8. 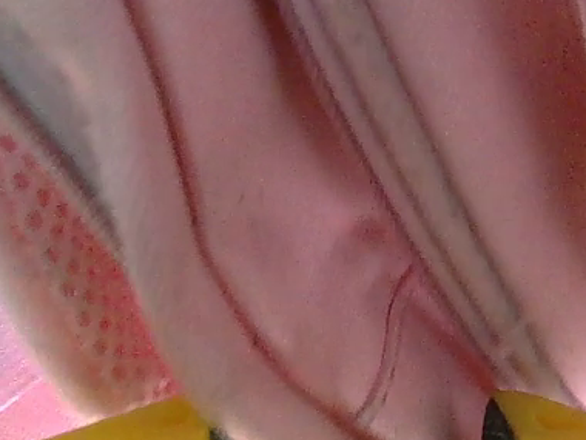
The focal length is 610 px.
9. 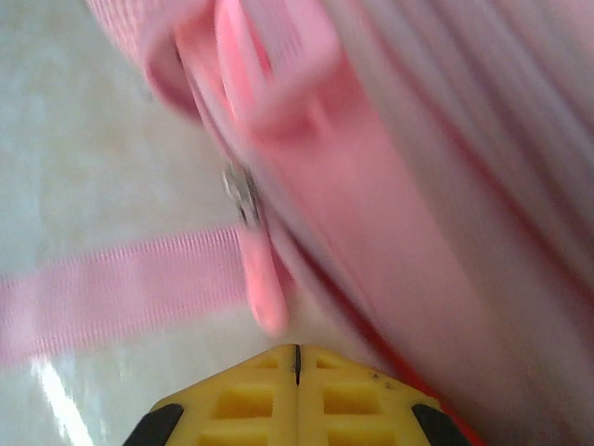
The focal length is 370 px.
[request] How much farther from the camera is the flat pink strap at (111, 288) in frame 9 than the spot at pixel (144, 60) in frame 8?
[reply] 3.8cm
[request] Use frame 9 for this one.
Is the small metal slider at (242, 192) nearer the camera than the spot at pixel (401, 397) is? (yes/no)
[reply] no
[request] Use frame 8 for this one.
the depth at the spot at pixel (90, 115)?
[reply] 7.2cm
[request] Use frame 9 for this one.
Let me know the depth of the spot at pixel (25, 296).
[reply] 10.8cm
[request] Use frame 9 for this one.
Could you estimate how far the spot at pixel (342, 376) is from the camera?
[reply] 7.3cm
